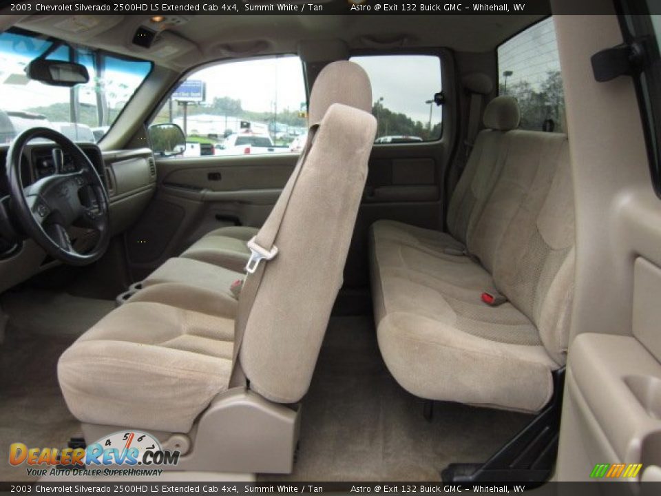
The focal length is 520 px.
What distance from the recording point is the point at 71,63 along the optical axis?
7.56 ft

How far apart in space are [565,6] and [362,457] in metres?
1.38

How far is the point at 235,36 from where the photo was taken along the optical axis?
291 centimetres

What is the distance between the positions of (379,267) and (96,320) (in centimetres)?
160

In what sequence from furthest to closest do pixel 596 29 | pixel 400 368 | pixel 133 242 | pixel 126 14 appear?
1. pixel 133 242
2. pixel 126 14
3. pixel 400 368
4. pixel 596 29

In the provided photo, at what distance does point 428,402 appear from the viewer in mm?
1778

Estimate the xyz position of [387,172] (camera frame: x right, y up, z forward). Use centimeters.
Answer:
(36, 48, 328)

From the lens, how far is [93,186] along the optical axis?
6.61 feet

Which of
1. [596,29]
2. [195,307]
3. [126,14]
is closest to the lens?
[596,29]

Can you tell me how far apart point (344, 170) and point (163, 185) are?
2.35 meters

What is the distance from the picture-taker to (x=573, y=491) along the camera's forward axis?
3.86ft

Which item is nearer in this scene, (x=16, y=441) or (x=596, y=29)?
(x=596, y=29)

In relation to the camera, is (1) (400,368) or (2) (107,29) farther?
(2) (107,29)

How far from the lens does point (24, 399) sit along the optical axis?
6.73ft

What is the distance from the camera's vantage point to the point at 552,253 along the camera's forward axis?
1.58 m

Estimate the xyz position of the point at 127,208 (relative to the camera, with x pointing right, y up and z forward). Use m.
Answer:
(-1.12, 0.22, 2.87)

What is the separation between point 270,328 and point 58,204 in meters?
0.97

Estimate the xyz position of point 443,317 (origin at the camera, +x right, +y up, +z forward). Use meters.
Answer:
(0.36, -0.22, 1.67)

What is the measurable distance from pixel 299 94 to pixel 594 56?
2.30 m

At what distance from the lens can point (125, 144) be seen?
3.08 metres

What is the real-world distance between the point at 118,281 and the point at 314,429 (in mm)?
1833

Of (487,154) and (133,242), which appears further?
(133,242)

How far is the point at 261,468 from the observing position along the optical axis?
4.57 ft
